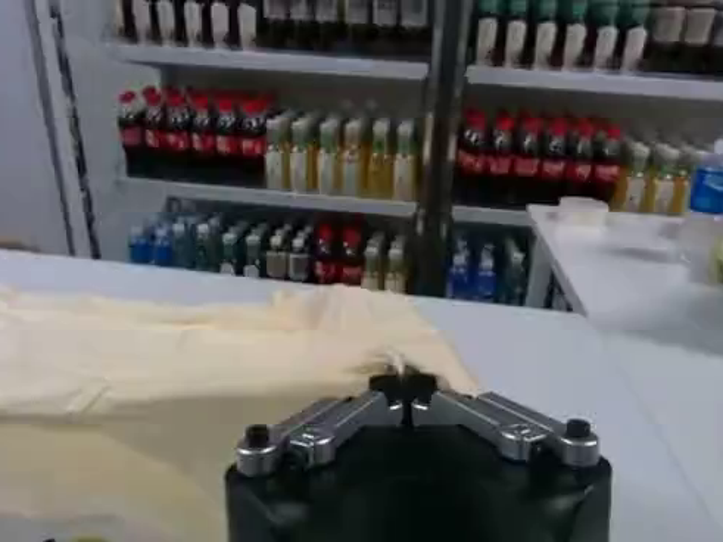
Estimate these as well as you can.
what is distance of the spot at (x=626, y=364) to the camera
50 centimetres
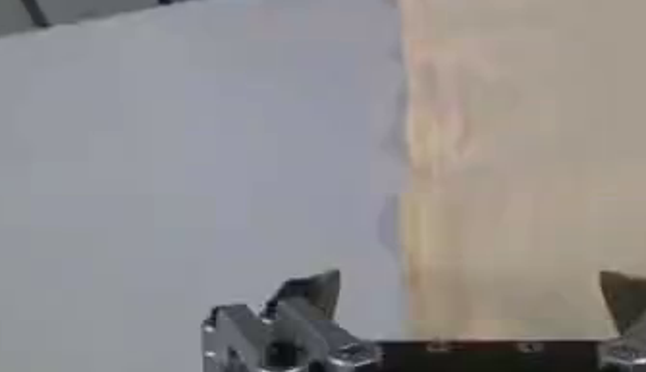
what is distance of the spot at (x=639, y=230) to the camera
26 centimetres
